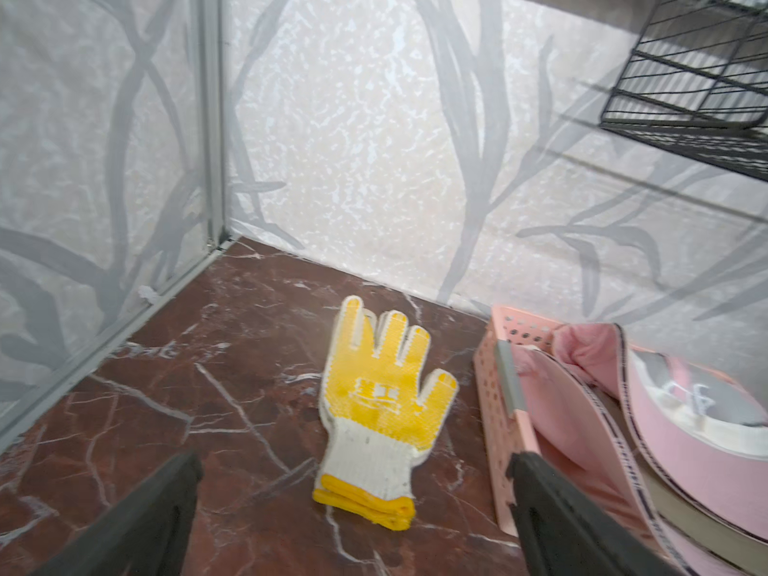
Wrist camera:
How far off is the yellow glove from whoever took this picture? 33.2 centimetres
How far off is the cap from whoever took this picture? 26.6 centimetres
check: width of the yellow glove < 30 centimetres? yes
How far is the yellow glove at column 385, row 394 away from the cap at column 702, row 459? 26.5 centimetres
